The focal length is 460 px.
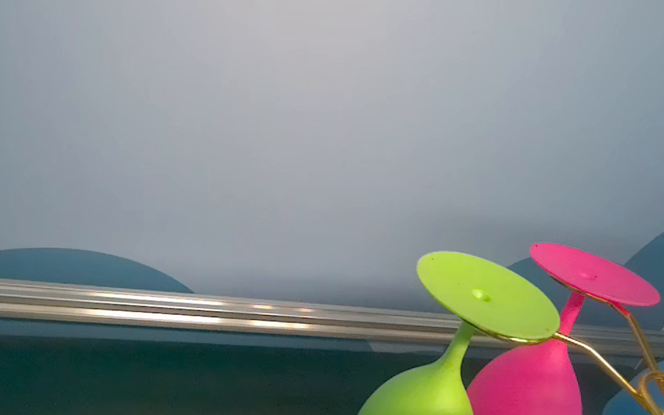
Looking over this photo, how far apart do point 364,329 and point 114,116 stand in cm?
38.6

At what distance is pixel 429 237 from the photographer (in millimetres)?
640

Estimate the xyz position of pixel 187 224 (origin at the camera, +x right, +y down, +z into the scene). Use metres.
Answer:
(-0.172, 0.021, 0.520)

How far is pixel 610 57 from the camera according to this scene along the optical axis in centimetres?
60.7

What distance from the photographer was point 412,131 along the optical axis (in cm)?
56.6

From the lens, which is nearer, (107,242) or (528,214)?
(107,242)

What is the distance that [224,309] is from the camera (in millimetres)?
533

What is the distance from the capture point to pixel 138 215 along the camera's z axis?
49.7 centimetres

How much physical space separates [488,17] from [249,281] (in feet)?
1.27

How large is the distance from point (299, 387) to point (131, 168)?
324mm

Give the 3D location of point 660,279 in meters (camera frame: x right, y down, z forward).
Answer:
(0.510, 0.112, 0.812)

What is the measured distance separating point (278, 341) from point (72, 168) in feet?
1.11

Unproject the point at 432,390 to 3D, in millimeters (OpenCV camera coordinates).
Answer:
(57, 103, 277)

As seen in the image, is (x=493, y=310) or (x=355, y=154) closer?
(x=493, y=310)

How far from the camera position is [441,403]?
27.5 cm

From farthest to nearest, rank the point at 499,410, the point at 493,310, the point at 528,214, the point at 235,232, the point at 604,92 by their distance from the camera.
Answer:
the point at 528,214 → the point at 604,92 → the point at 235,232 → the point at 499,410 → the point at 493,310

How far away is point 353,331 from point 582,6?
0.43m

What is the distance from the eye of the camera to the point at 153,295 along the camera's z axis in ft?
1.67

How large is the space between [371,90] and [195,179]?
21.4 centimetres

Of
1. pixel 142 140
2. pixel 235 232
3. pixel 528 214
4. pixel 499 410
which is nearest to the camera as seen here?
pixel 499 410

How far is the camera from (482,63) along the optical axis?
1.830 feet

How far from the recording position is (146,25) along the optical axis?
1.407ft

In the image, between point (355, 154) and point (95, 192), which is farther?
point (355, 154)
